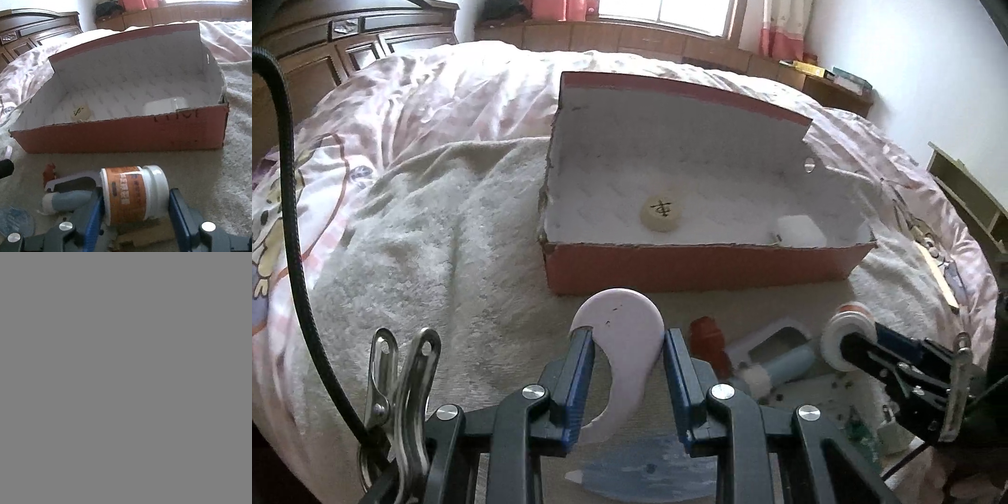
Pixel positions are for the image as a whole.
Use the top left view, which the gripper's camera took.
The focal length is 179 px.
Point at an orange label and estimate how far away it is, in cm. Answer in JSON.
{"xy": [135, 195], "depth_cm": 10.6}
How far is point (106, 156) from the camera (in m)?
0.197
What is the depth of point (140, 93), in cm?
26.3
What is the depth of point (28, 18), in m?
0.993
